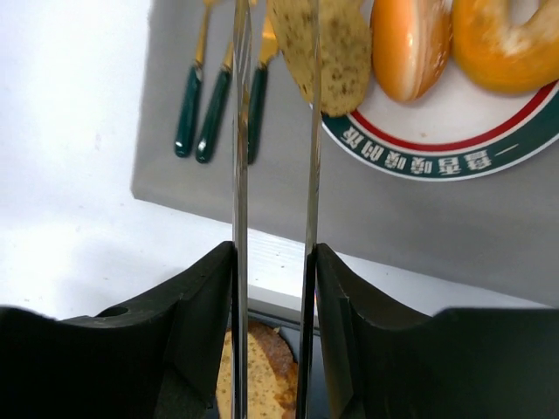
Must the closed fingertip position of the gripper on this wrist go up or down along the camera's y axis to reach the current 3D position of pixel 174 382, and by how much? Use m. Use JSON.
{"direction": "down", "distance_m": 0.019}

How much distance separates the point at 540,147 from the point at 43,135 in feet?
1.57

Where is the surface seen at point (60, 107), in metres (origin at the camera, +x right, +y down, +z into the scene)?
(-0.254, -0.111, 0.380)

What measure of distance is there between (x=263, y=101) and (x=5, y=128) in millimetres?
341

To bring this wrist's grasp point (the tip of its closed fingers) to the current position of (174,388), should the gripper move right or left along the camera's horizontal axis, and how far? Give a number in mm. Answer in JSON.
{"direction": "left", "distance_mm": 19}

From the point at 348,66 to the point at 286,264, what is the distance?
0.17 m

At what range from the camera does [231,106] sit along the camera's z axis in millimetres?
304

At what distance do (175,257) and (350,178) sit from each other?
19.4 cm

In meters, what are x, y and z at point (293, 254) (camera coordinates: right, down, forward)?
(0.006, 0.042, 0.304)

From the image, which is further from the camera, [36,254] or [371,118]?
[36,254]

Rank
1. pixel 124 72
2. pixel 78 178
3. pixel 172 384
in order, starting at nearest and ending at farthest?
pixel 172 384 → pixel 124 72 → pixel 78 178

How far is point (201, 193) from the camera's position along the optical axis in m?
0.32

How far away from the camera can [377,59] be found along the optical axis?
0.736ft

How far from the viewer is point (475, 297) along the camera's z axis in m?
0.26

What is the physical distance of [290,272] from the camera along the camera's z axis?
1.003 ft

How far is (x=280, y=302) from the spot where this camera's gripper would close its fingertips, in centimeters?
17.6

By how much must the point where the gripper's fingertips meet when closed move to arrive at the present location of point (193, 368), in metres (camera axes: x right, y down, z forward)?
(-0.018, 0.022, -0.062)

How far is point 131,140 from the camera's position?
1.153 ft

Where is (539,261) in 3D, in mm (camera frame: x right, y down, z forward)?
(173, 37, 233)

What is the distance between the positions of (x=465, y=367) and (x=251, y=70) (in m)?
0.30

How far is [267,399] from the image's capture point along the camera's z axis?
0.30 metres

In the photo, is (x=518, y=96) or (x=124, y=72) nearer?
(x=518, y=96)

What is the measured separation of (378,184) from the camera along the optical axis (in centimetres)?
26.5

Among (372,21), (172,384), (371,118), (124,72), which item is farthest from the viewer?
(124,72)

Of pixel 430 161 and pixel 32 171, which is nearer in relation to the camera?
pixel 430 161

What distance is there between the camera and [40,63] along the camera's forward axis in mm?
383
